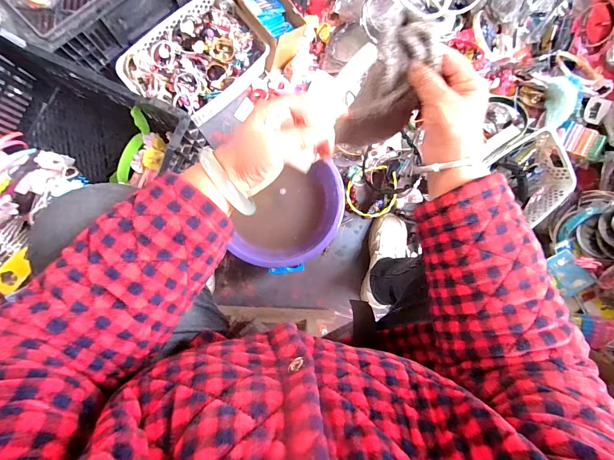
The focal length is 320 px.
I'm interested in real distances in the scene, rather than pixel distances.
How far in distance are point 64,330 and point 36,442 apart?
0.072 meters

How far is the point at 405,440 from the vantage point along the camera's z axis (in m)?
0.205

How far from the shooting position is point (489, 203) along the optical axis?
11.05 inches

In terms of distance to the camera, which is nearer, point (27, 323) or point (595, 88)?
point (27, 323)

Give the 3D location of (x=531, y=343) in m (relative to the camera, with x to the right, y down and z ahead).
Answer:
(0.190, 0.095, 0.268)

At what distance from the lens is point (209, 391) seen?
0.722 feet

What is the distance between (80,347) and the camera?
24.5cm

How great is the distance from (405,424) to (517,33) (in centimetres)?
100.9

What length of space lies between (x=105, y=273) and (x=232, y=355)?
0.118 metres

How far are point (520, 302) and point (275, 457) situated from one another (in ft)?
0.755

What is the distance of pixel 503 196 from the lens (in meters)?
0.285

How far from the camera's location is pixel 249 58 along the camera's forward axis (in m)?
0.720

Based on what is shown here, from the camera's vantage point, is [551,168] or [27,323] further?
[551,168]

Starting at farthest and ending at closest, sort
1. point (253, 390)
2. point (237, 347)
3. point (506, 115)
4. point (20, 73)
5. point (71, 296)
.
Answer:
point (506, 115) > point (20, 73) > point (237, 347) > point (71, 296) > point (253, 390)

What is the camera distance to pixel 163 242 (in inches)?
10.53

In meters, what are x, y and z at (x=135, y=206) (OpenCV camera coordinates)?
(-0.142, -0.021, 0.272)

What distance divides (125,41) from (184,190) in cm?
63.6

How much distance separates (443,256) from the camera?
0.308 metres

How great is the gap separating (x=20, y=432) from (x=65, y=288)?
0.093 meters

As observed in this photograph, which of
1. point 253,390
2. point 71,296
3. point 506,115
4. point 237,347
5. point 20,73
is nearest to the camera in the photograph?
point 253,390

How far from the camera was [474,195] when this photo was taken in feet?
0.921

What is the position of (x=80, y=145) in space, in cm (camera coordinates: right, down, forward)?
(-52.6, -19.8, 76.0)

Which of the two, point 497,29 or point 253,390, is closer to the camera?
point 253,390
